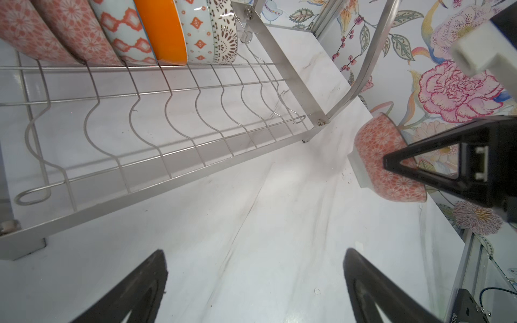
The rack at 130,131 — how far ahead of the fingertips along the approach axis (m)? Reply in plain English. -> That'd be 0.156 m.
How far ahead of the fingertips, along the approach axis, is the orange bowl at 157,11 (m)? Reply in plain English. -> Around 0.164 m forward.
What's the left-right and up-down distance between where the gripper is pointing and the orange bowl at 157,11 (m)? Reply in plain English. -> The move is 0.100 m to the left and 0.128 m up.
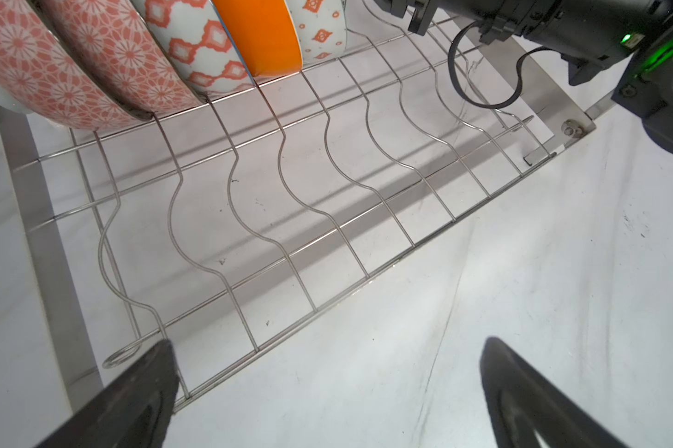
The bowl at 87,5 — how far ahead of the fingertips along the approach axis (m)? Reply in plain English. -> That'd be 0.101 m.
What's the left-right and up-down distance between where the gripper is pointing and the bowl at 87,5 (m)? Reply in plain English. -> The move is 0.113 m to the left and 0.091 m up.
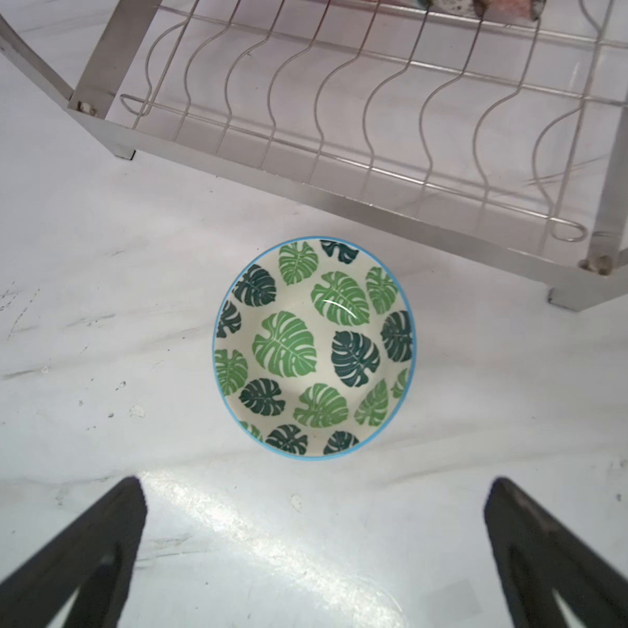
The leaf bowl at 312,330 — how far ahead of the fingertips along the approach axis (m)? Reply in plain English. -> That'd be 0.156 m.
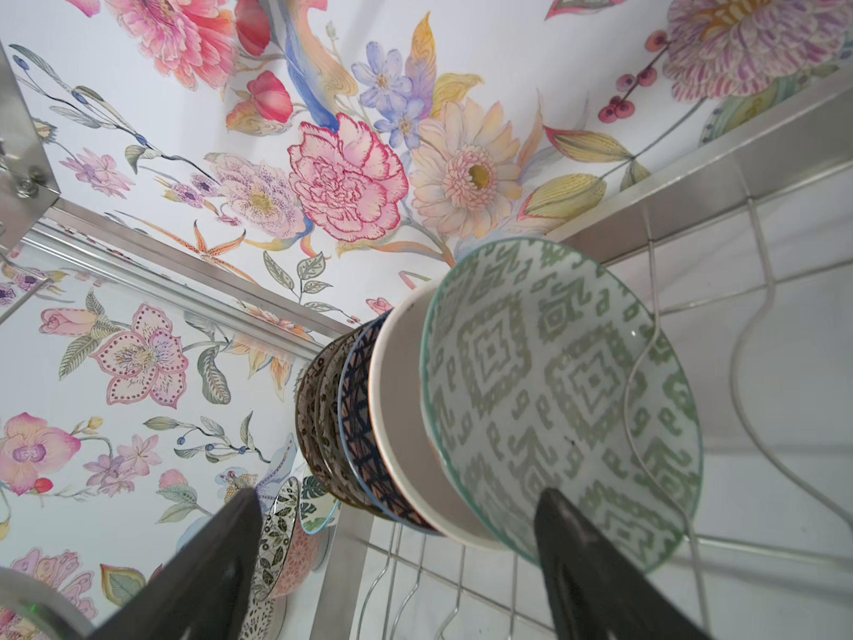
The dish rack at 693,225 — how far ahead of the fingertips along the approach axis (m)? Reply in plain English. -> That'd be 0.106 m.
